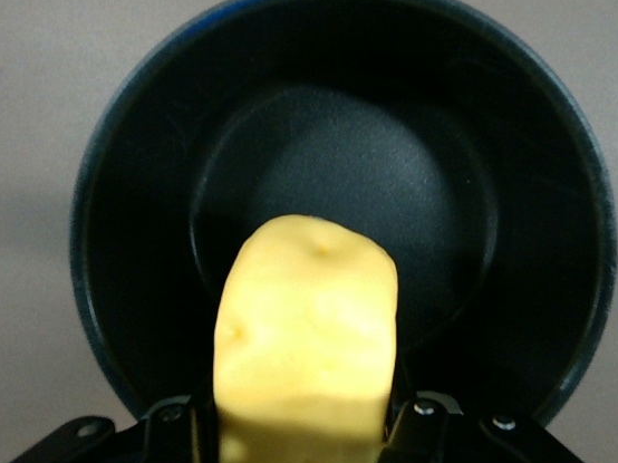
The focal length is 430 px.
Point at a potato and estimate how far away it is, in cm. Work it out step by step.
Pixel: (306, 327)
Edges: (215, 346), (395, 346)
Apparent size = 395 − 215 = 180 px
Actual size ≈ 5.1 cm
Distance = focal length × actual size ÷ apparent size = 430 × 5.1 ÷ 180 = 12.2 cm
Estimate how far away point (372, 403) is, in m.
0.121
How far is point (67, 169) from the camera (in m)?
0.228
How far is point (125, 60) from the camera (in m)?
0.223
